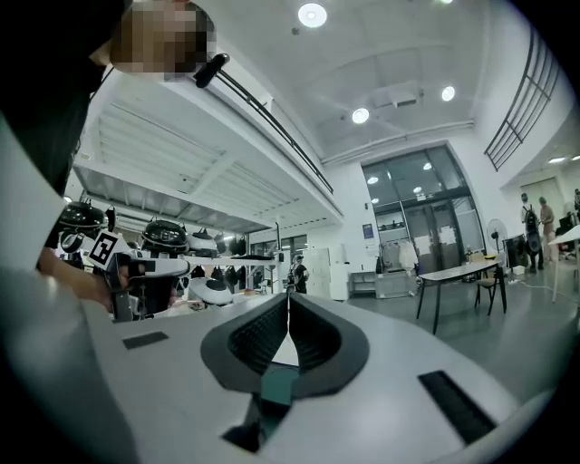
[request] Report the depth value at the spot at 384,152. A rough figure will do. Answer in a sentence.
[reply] Judging by eye, the spot at 384,152 is 4.0 metres from the camera.
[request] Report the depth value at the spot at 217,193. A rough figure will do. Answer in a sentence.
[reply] Judging by eye, the spot at 217,193 is 2.7 metres from the camera.
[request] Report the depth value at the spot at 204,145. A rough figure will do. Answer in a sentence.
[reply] Judging by eye, the spot at 204,145 is 1.5 metres from the camera.
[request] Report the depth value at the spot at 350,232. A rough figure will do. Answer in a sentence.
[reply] Judging by eye, the spot at 350,232 is 4.3 metres from the camera.
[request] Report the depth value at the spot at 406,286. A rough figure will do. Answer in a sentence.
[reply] Judging by eye, the spot at 406,286 is 2.7 metres from the camera.
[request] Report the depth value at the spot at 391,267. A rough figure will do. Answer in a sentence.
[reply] Judging by eye, the spot at 391,267 is 3.4 metres from the camera.
